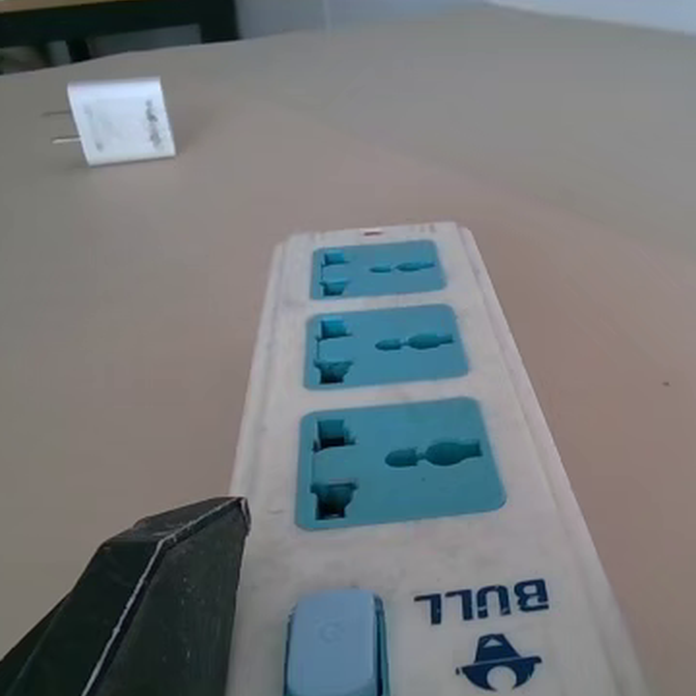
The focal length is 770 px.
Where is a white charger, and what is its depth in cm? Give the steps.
Pixel: (118, 122)
Edge pixels: (109, 82), (116, 161)
Apparent size = √((116 − 109)² + (161 − 82)²) = 79 px
Physical size ≈ 3.9 cm
Distance from the camera = focal length × physical size / apparent size = 770 × 3.9 / 79 = 38.0 cm
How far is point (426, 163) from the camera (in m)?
0.397
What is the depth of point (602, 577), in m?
0.107
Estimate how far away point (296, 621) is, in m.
0.098
